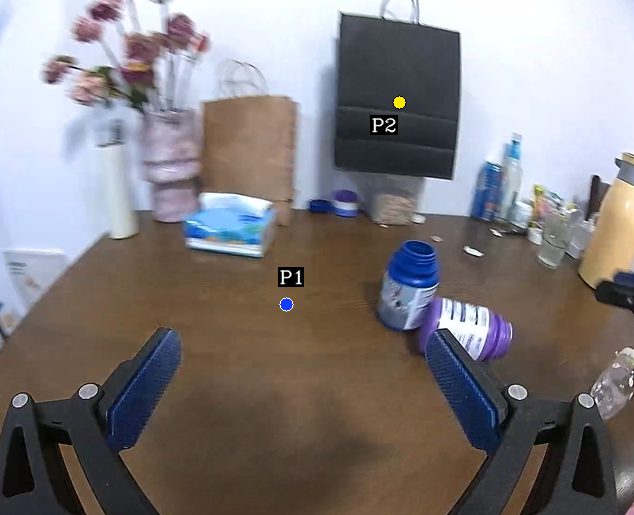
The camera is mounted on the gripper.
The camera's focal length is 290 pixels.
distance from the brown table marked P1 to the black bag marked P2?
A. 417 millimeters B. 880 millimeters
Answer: A.
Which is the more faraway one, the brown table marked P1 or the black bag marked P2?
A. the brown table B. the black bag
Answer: B.
